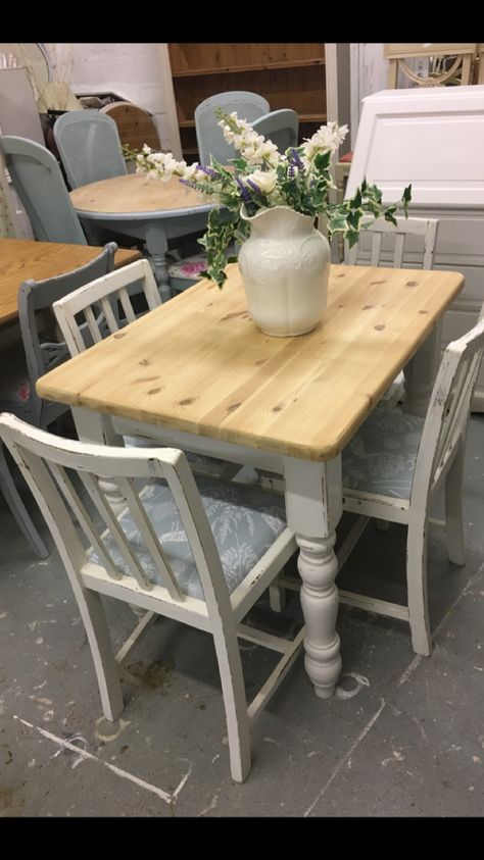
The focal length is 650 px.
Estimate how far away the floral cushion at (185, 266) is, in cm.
281.1
